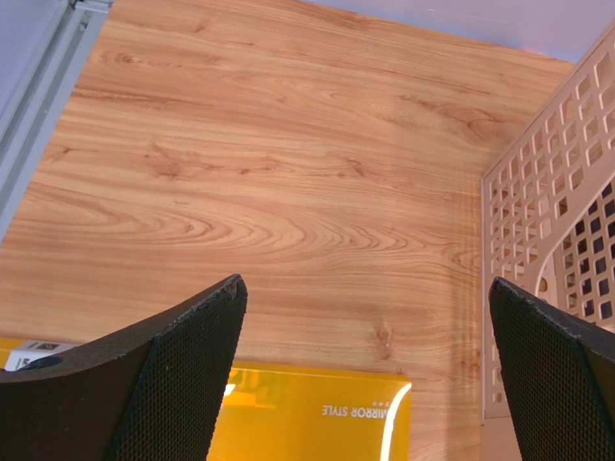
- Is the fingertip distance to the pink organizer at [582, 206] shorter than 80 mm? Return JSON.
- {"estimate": false}
